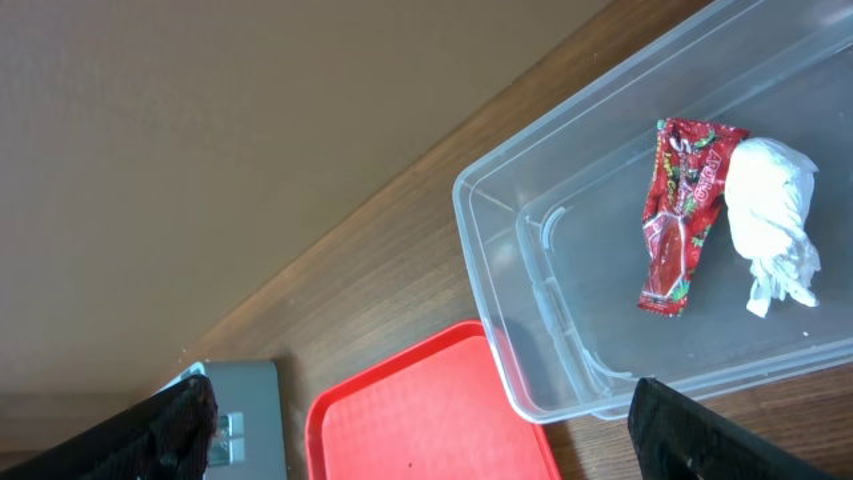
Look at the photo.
how far ahead along the gripper direction is the red wrapper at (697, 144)
Answer:
22.5 centimeters
Move the jaws to point at the red wrapper: how far each way?
Answer:
18.8 centimeters to the right, then 0.8 centimeters up
